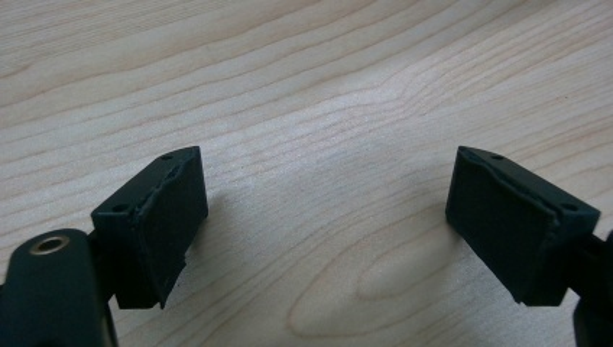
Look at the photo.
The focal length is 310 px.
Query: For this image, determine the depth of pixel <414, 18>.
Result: 14.6cm
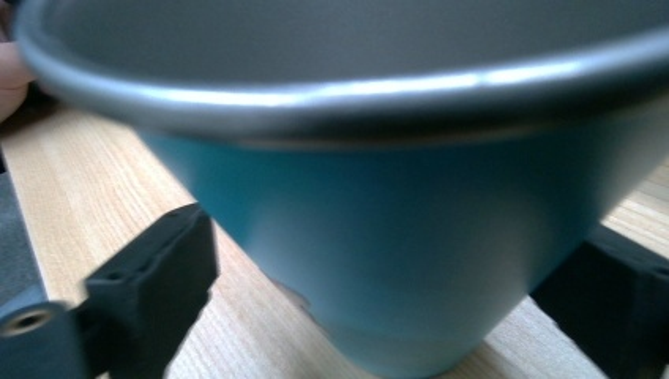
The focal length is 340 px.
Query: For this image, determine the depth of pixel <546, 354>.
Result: 10.8cm
